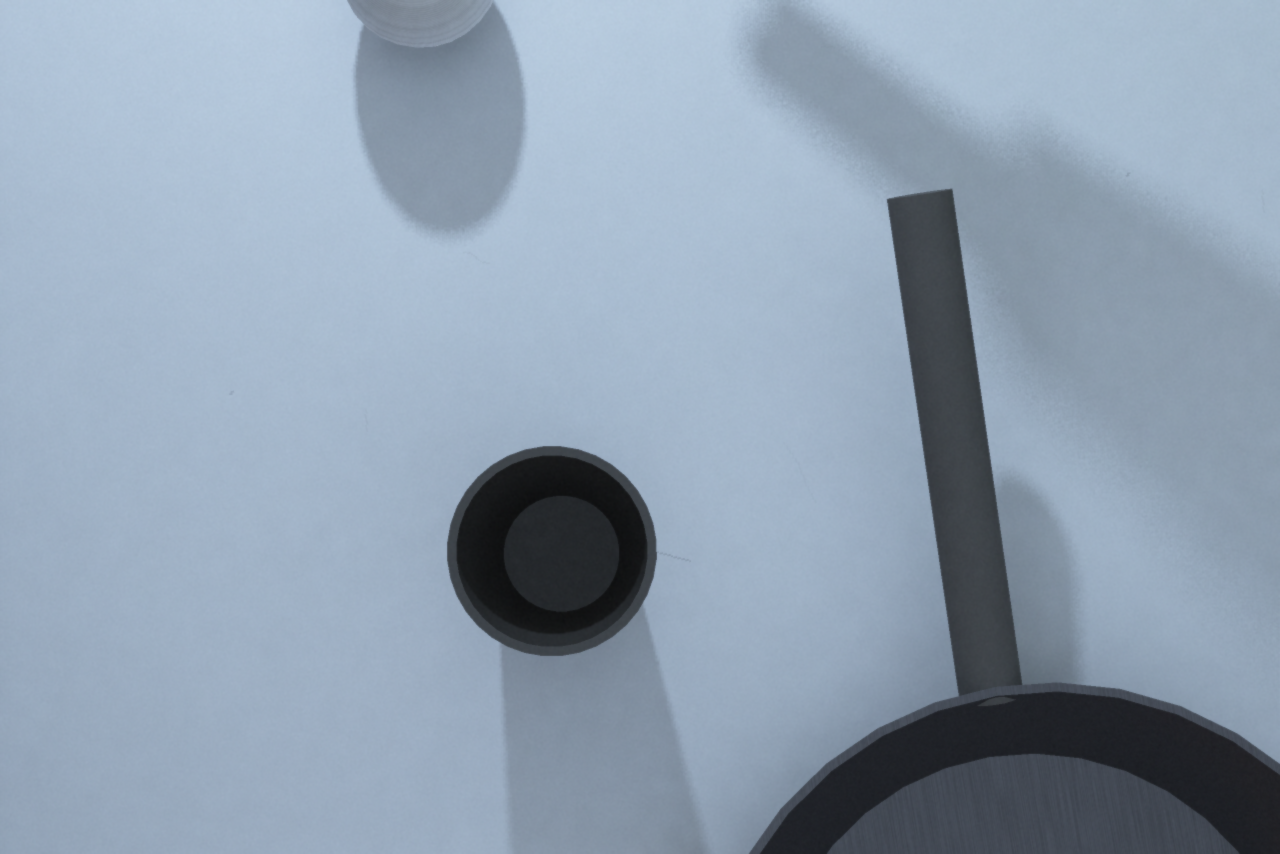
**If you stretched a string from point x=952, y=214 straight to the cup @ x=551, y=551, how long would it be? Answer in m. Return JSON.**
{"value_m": 0.185}

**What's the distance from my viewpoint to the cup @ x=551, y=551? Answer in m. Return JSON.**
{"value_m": 0.763}

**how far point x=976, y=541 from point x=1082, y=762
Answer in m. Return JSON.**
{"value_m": 0.102}

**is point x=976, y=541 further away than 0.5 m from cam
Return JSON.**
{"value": true}

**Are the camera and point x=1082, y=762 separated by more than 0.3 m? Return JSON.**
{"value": true}

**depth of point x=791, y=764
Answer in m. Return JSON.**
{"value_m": 0.761}

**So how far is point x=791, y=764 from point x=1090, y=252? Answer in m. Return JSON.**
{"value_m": 0.213}

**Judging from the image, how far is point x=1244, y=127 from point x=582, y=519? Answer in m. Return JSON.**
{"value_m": 0.278}

